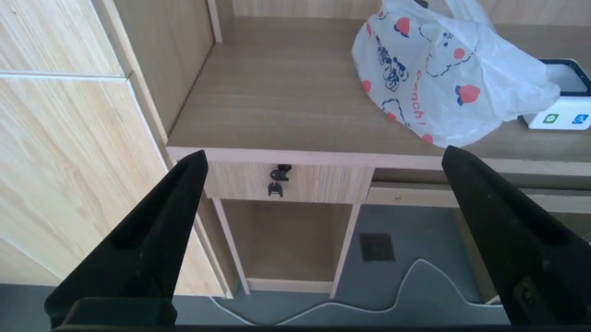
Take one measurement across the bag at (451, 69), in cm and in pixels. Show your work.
Real span ≈ 16.4 cm
Edges: (401, 123), (491, 27)
Span in pixels = √((491 − 401)² + (123 − 27)²) = 132 px
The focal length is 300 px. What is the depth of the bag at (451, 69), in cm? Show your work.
Depth = focal length × real span / span in pixels = 300 × 16.4 / 132 = 37.3 cm
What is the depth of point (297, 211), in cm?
105.0
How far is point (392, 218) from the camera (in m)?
1.166
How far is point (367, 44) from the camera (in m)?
0.521
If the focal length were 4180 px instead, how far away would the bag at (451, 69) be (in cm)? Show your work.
Depth = focal length × real span / span in pixels = 4180 × 16.4 / 132 = 519.3 cm
